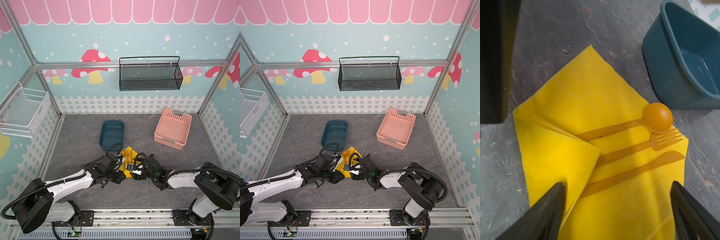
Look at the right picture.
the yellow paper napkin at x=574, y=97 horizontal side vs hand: left
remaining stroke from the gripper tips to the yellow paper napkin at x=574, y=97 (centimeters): 8
